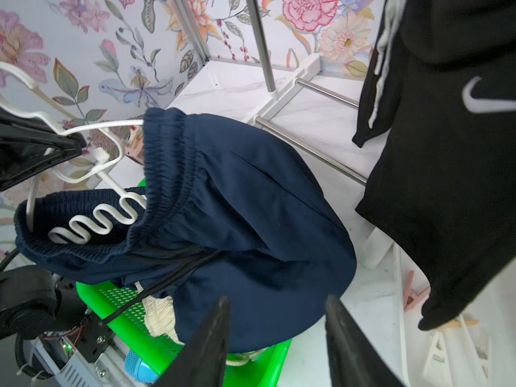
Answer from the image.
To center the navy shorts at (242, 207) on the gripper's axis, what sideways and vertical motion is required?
left: 3.5 cm, down: 2.3 cm

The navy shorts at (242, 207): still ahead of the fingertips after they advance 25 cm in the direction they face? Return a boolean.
false

